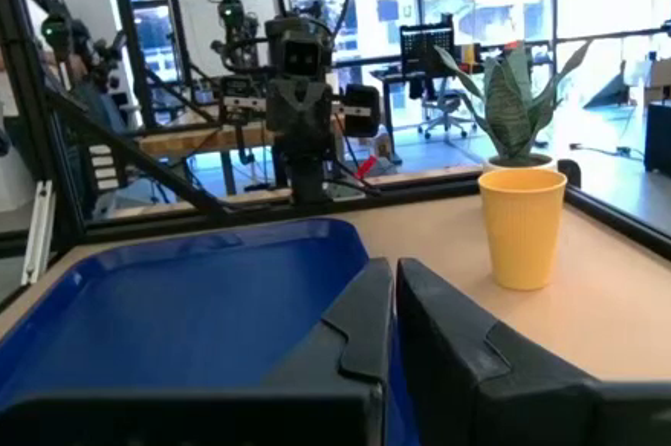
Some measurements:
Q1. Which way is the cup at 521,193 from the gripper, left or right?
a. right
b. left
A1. a

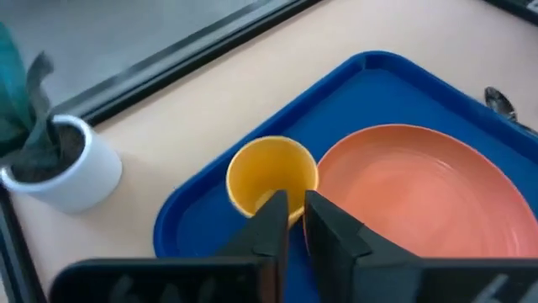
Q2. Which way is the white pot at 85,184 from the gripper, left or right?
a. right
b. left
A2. b

